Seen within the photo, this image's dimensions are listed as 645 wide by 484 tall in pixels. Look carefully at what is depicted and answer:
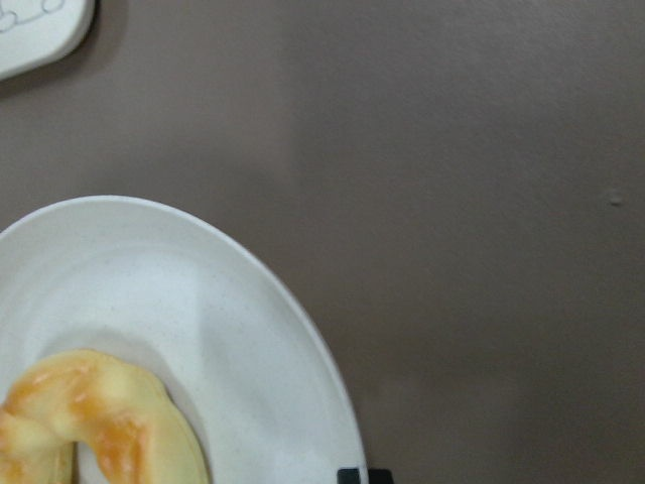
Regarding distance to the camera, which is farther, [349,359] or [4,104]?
[4,104]

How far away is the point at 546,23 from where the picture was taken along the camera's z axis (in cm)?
18.9

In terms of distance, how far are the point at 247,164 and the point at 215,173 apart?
1.8cm

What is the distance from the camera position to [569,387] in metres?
0.184

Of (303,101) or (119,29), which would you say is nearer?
(303,101)

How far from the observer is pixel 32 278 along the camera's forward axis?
203 millimetres

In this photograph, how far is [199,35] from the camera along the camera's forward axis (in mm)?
242

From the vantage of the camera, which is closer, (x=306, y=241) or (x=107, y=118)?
(x=306, y=241)

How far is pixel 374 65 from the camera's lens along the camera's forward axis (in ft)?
0.695

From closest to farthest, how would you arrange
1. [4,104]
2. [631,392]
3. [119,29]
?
[631,392]
[119,29]
[4,104]

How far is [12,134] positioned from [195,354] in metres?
0.200

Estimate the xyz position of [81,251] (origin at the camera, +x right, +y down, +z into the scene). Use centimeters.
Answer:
(-10.3, 0.5, 19.9)

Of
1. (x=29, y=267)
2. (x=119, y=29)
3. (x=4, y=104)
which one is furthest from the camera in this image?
(x=4, y=104)

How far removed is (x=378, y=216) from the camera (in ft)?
0.690

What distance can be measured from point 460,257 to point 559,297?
0.041 m

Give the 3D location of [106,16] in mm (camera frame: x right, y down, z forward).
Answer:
(-122, -126, 262)

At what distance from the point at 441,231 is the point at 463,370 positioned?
5.9cm

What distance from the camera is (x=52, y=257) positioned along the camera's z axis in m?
0.199

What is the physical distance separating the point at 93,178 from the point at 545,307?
0.781 ft

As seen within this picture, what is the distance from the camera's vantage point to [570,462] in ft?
0.598

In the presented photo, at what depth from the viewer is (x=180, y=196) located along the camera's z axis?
0.790ft

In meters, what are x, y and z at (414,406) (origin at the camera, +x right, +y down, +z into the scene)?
(0.039, 0.071, 0.200)

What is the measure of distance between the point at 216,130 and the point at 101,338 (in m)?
0.112
